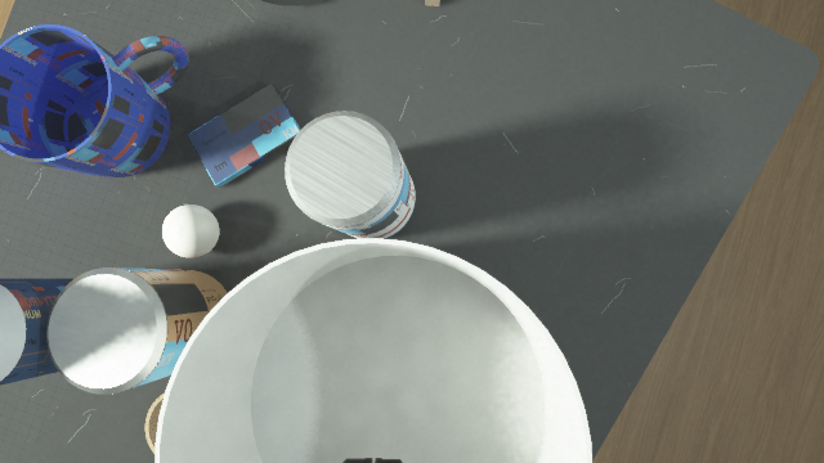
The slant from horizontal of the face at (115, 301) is 0°.
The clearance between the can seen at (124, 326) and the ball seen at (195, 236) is 9 mm.
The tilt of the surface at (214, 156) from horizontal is 0°.
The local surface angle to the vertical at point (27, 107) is 3°.
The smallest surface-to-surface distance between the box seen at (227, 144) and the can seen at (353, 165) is 40 mm.
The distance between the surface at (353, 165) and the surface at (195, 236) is 159 mm.
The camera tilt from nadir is 7°.
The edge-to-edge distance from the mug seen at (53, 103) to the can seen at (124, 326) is 80 mm.
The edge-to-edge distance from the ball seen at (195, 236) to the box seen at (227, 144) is 19 mm.
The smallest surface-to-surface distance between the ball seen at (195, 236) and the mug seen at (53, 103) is 47 mm.
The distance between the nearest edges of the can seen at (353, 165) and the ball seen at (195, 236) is 83 mm.
